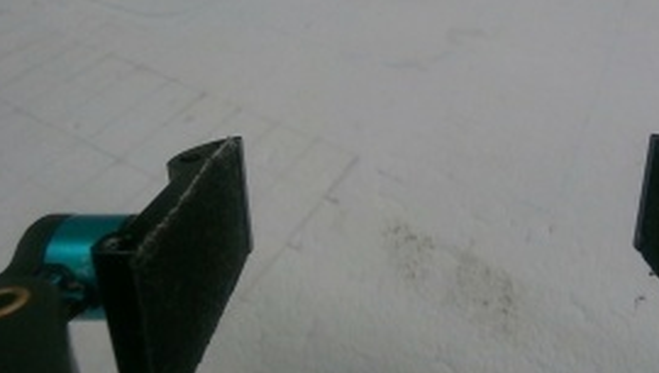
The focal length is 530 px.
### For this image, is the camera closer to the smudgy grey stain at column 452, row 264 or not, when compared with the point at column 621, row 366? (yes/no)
No.

